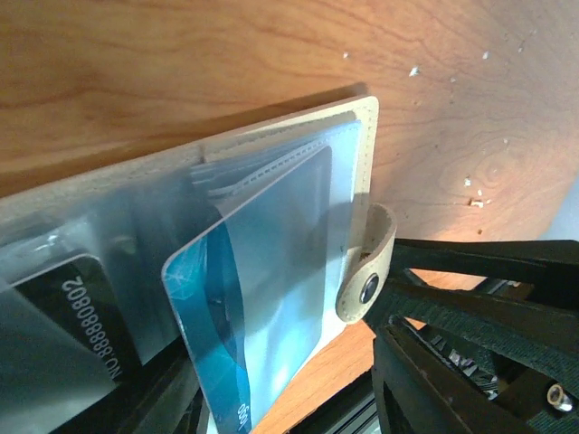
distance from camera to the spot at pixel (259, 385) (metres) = 0.102
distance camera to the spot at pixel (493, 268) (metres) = 0.134
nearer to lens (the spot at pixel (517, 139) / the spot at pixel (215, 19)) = spot at pixel (215, 19)
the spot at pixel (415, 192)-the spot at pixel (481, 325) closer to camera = spot at pixel (481, 325)
